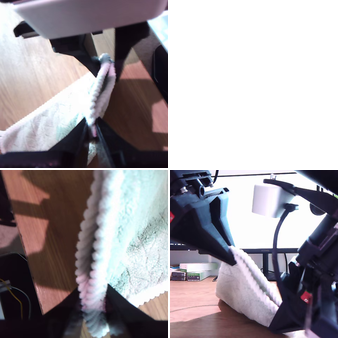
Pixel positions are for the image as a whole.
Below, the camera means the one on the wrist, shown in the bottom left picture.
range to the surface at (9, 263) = 711 mm
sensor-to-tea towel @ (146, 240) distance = 159 mm
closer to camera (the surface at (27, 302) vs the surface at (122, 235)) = The surface at (122, 235)
